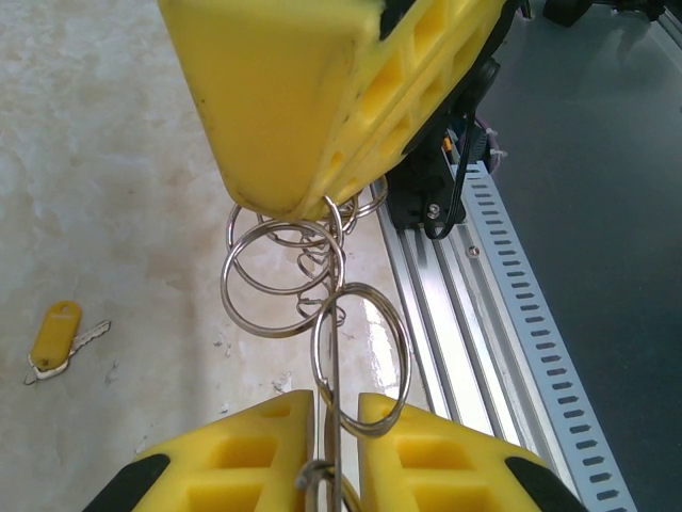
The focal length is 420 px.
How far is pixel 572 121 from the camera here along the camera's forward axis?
0.496 meters

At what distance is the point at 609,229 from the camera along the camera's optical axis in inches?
16.50

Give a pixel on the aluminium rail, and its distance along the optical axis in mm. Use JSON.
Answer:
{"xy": [480, 320], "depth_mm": 345}

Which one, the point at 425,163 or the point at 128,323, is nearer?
the point at 128,323

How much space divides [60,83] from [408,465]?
0.470 metres

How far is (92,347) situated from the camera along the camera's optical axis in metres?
0.286

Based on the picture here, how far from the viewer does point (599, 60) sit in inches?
22.50

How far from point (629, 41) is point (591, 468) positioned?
61.6 centimetres

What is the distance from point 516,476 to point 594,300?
1.240 feet

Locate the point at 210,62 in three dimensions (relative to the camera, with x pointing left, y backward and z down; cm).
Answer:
(1.8, -6.2, -2.9)

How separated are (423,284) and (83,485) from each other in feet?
0.899

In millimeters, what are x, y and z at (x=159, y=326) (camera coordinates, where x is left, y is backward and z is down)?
(125, -300, 48)

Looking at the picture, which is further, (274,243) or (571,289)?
(571,289)

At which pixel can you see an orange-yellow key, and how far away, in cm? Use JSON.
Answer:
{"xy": [55, 334], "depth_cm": 28.2}

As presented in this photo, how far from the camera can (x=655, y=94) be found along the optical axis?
55.2cm

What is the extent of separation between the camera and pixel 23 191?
334mm

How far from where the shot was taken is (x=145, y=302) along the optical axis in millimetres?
307

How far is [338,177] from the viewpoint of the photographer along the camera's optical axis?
79 millimetres

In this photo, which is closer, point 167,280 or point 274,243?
point 167,280
